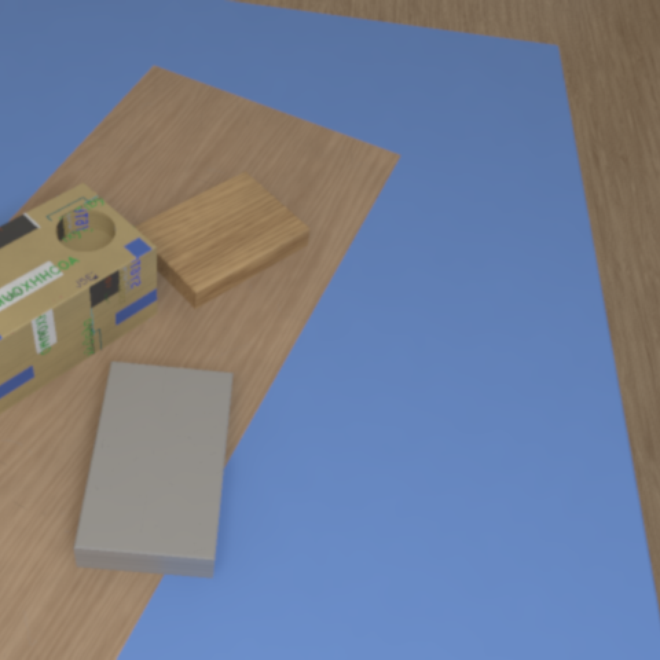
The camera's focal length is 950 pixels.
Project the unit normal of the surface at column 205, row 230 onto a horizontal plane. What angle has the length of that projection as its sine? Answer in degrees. 0
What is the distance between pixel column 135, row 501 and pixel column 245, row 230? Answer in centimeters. 20.2
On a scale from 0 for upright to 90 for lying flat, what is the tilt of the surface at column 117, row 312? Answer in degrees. 0
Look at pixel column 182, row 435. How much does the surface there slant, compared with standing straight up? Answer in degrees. 90
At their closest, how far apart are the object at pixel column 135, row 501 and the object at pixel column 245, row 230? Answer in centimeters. 6.0
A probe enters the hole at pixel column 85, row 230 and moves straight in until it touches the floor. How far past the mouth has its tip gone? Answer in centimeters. 1.5
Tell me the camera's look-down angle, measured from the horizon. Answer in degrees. 50
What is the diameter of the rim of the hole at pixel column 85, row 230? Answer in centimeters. 3.3
